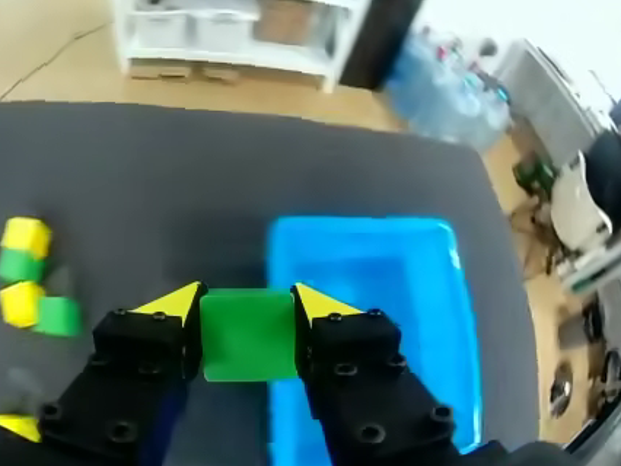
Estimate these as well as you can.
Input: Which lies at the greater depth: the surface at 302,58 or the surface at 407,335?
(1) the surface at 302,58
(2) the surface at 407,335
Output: 1
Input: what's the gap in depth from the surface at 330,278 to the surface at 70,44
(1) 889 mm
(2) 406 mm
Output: 1
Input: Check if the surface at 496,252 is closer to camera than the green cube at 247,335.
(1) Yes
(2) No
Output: 2
